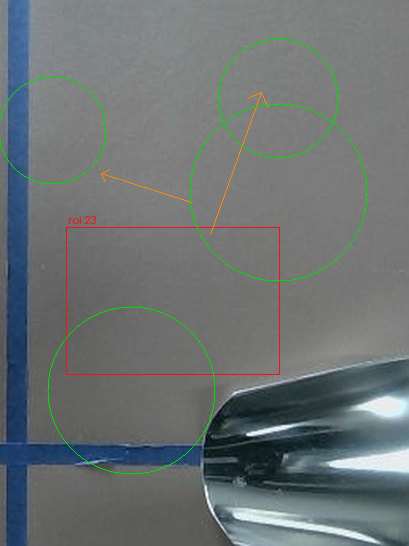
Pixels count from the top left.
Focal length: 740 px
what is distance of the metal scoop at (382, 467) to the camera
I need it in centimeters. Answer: Approximately 33.0 cm
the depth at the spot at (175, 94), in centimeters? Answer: Approximately 37.0 cm
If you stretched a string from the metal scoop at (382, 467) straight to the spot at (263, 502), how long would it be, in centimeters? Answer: Approximately 5.6 cm
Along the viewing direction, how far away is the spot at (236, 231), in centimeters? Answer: Approximately 36.3 cm
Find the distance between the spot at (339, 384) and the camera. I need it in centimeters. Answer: Approximately 33.9 cm
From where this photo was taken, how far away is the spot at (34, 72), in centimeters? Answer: Approximately 36.6 cm
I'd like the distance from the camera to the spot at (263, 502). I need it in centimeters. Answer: Approximately 33.1 cm
